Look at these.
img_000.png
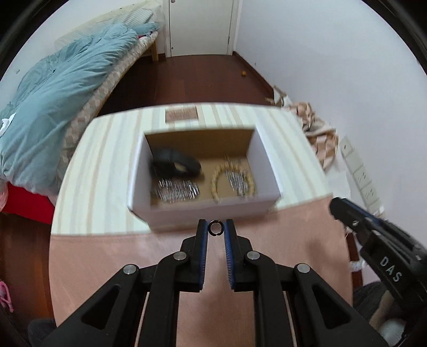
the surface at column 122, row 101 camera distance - 1.11 m
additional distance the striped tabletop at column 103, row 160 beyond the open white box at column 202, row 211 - 0.09 m
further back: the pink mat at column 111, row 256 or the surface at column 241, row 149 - the surface at column 241, row 149
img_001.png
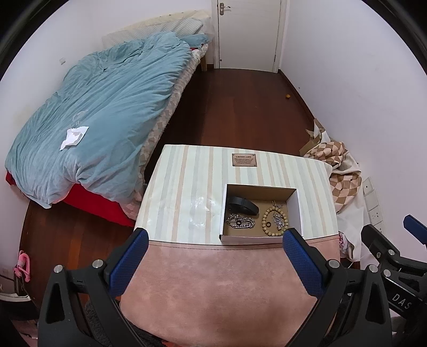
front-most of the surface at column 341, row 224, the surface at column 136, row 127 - the surface at column 136, row 127
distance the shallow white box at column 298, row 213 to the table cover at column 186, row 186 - 0.30 m
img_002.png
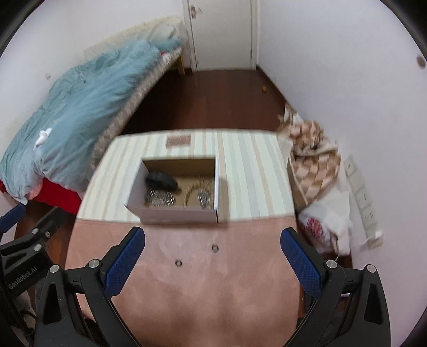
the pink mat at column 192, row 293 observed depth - 0.25 m
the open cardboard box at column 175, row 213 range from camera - 0.30 m
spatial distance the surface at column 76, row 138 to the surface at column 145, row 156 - 0.27 m
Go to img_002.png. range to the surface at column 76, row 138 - 0.40 m
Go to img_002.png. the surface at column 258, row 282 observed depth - 0.26 m
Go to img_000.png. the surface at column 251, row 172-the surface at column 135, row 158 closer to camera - the surface at column 135, row 158
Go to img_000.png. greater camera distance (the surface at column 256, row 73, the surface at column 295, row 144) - the surface at column 256, row 73
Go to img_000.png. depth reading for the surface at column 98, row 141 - 0.30 m
